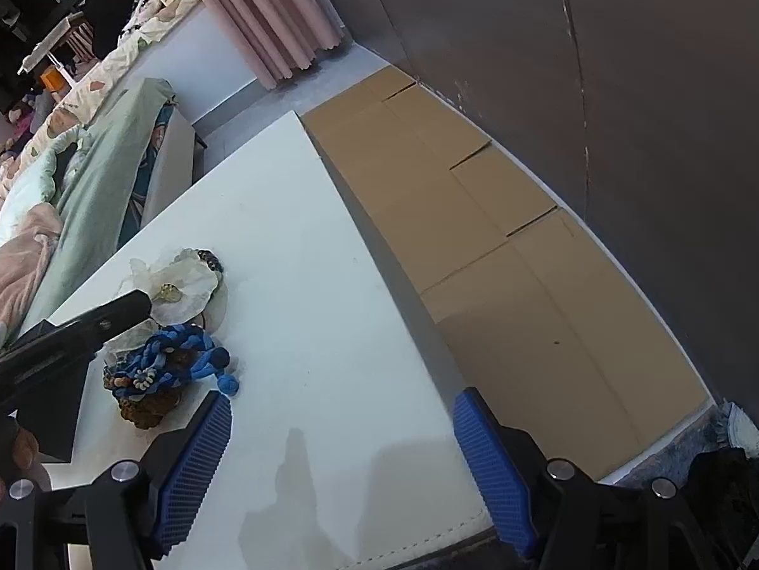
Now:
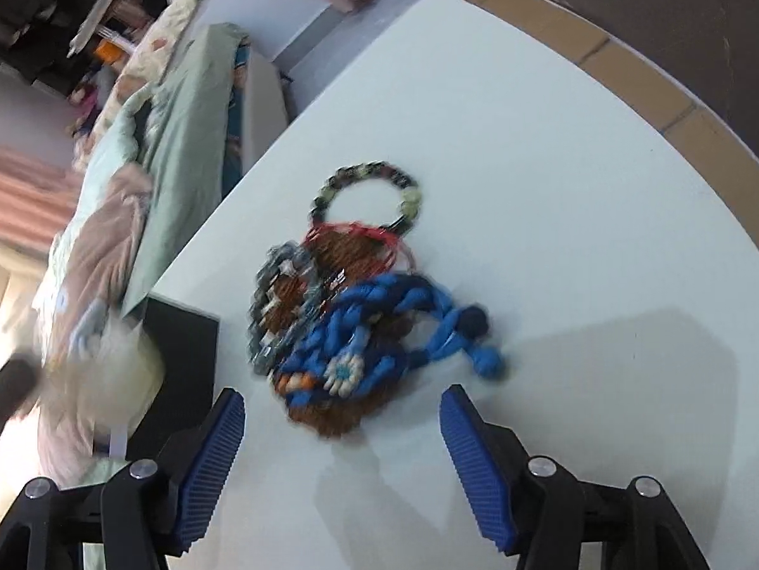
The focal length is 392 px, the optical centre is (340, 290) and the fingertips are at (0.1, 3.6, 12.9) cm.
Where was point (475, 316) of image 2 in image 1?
[219, 353]
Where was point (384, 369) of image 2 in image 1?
[164, 380]
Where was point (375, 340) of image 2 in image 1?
[169, 363]
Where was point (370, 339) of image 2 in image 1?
[165, 363]
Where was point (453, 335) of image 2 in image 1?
[207, 365]
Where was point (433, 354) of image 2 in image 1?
[193, 374]
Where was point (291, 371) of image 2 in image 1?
[118, 374]
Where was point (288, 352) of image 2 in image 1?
[121, 364]
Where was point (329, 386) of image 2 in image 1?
[134, 386]
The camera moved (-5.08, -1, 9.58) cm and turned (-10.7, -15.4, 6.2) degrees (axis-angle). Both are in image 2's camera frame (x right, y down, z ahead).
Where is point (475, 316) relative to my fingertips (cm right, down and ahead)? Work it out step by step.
In image 1: (219, 353)
Lens distortion: too large to triangulate
Estimated depth ≈ 12.2 cm
Right of the camera ≈ 4.4 cm
Down from the camera ≈ 0.8 cm
From the fingertips = (right, down, depth) − fingertips = (4.4, 0.8, 12.2) − (0.1, 3.6, 12.9) = (4.3, -2.8, -0.7) cm
Between the fingers? no
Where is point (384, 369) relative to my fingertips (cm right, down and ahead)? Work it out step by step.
In image 1: (164, 380)
Lens distortion: too large to triangulate
Estimated depth ≈ 12.6 cm
Right of the camera = (x − centre x) × depth / focal length = (384 − 340) × 12.6 / 392 = 1.4 cm
Down from the camera = (y − centre y) × depth / focal length = (369 − 290) × 12.6 / 392 = 2.5 cm
From the fingertips = (right, down, depth) − fingertips = (1.4, 2.5, 12.6) − (0.1, 3.6, 12.9) = (1.3, -1.1, -0.3) cm
Between the fingers? maybe
